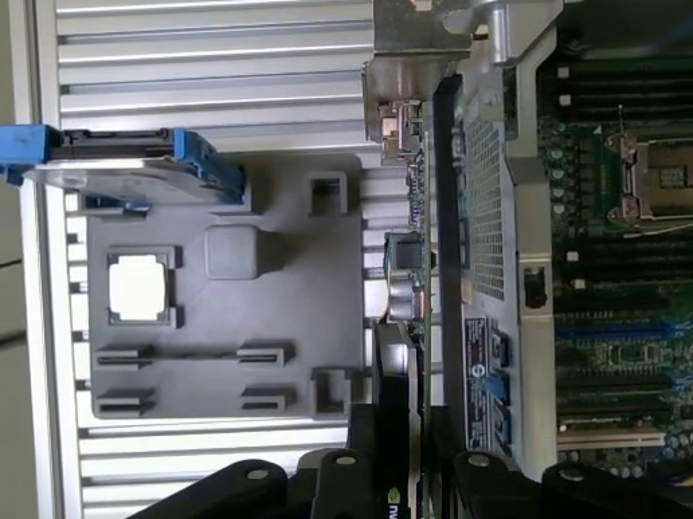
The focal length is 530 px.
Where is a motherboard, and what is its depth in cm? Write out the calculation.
Location: (668, 152)
Endpoints: (665, 59), (665, 464)
Size in pixels = 464 - 59 = 405 px
Real size ≈ 30.7 cm
Depth = focal length · real size / size in pixels = 530 · 30.7 / 405 = 40.2 cm
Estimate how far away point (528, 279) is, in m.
0.253
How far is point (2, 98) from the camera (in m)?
1.233
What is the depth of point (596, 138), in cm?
39.9
